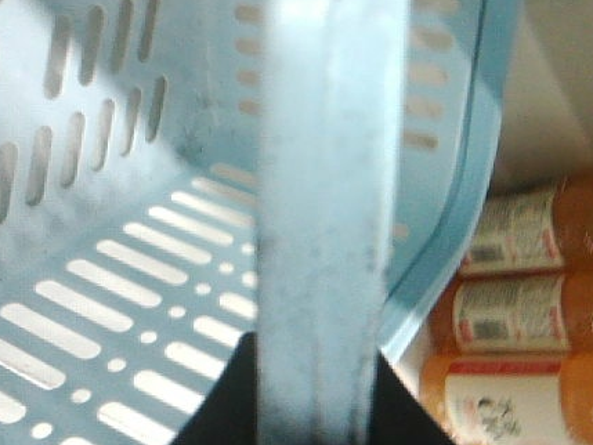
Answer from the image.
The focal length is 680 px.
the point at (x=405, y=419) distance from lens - 87 millimetres
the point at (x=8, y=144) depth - 274 millimetres
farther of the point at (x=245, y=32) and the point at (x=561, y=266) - The point at (x=561, y=266)
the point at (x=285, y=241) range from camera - 75 millimetres
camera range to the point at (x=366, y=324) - 82 millimetres
